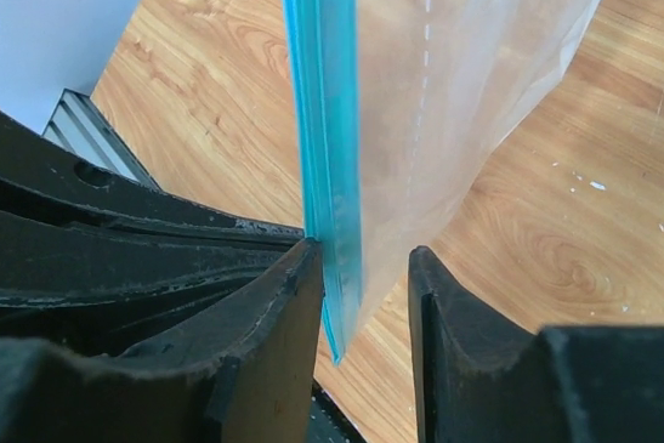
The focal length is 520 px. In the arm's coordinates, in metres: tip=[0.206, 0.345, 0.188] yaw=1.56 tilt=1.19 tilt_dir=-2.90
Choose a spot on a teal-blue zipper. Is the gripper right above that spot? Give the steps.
Teal-blue zipper: pixel (327, 162)
Going straight down, the gripper lands at: (536, 283)
Gap right in the picture ≈ 0.009 m (as if seen from straight overhead; perspective puts the point's pixel left of the landing spot)
Gap up in the picture ≈ 0.018 m
Picture right, in the arm's axes = (cos(yaw), sin(yaw)) = (cos(1.56), sin(1.56)) = (0.011, 1.000)
Picture up, in the arm's axes = (-sin(yaw), cos(yaw)) = (-1.000, 0.011)
Move = gap right · picture right + gap up · picture up = 0.009 · (0.011, 1.000) + 0.018 · (-1.000, 0.011) = (-0.018, 0.009) m
Goal = tip + move = (0.206, 0.345) + (-0.018, 0.009) = (0.188, 0.354) m
Length of the move = √((-0.018)² + 0.009²) = 0.02012 m
Lined up (within 0.02 m)? 0.02012 ≥ 0.02, so no
